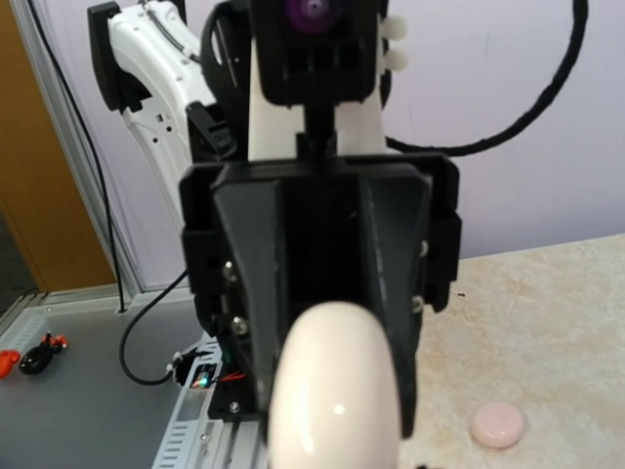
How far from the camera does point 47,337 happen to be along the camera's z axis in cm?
72.9

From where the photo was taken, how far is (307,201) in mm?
162

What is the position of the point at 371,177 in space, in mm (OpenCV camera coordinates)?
(20, -18, 153)

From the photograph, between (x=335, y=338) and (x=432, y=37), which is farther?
(x=432, y=37)

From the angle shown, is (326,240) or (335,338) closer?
(335,338)

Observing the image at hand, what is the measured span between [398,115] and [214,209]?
1.883 ft

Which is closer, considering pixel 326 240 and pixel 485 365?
pixel 326 240

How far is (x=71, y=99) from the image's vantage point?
661mm

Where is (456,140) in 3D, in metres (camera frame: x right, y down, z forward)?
(0.213, -0.135, 0.689)

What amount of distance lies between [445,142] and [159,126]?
0.406m

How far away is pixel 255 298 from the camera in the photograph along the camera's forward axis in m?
0.121

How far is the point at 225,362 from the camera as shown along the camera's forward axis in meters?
0.608

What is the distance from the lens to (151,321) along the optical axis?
2.452 ft

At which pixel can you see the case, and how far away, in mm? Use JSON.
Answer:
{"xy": [337, 391], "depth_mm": 78}

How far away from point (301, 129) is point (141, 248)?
0.691 meters

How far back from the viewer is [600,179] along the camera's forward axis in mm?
695

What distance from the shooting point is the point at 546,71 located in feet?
2.072

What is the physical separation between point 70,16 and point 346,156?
2.085 feet
